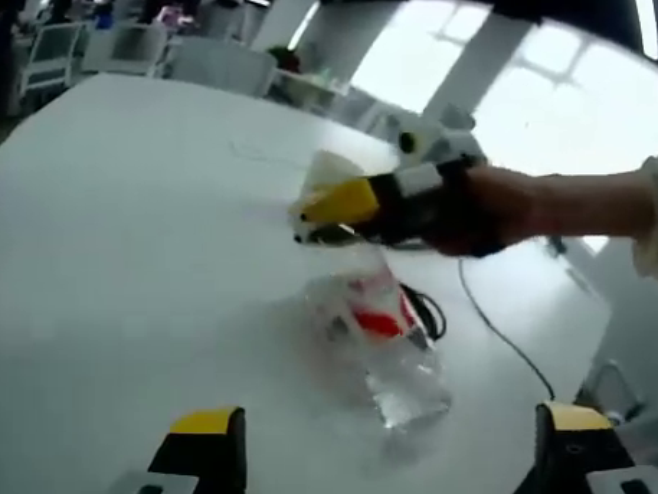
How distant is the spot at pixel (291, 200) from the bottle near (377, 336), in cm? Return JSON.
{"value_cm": 28.4}

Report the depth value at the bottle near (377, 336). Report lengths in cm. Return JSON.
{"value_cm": 19.0}

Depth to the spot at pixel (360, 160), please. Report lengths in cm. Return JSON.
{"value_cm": 80.9}

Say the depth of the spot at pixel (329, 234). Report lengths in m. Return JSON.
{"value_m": 0.237}

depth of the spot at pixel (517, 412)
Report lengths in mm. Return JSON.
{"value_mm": 250}

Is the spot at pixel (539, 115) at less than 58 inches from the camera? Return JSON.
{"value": false}

